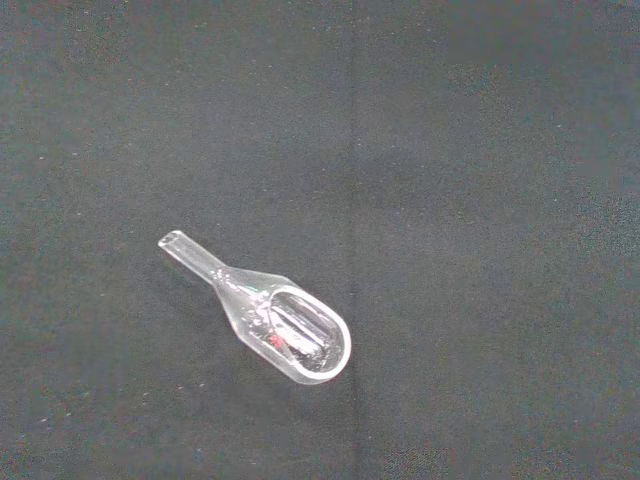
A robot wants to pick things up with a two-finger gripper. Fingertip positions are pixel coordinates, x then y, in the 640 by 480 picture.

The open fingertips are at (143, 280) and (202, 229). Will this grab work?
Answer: No

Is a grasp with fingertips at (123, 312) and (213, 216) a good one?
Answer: No

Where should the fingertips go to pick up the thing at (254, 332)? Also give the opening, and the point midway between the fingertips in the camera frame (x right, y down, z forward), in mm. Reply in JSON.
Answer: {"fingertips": [[222, 369], [295, 260]], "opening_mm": 70, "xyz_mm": [-30, 34, 295]}

